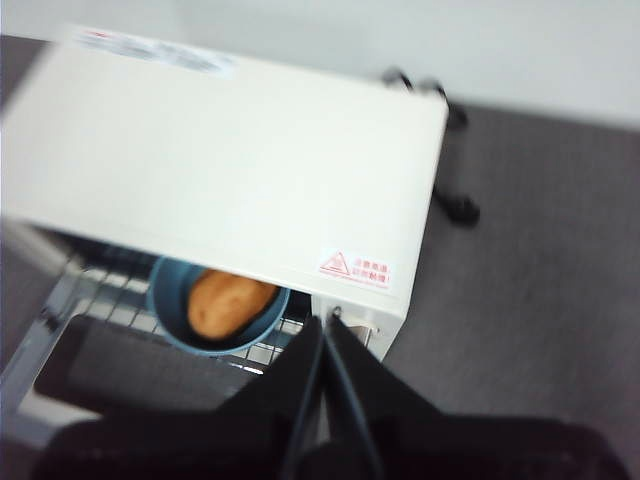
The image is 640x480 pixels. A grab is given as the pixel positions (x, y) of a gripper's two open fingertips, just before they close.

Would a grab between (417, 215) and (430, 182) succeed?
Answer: No

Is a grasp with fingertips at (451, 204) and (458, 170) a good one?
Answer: No

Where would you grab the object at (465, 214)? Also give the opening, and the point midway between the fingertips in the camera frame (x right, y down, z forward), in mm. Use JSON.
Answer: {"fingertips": [[445, 218], [474, 200]], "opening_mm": 48, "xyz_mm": [169, -38, 579]}

